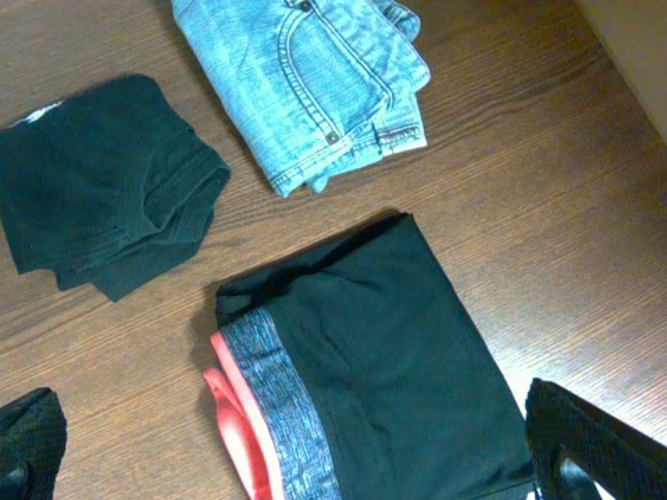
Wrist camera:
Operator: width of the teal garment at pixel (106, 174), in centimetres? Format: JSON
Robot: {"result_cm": 16.3}
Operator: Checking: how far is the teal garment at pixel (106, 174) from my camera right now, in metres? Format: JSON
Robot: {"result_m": 0.338}
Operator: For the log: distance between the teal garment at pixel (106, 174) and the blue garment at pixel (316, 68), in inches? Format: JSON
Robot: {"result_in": 7.1}
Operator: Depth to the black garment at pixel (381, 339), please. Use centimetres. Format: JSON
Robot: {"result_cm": 33.7}
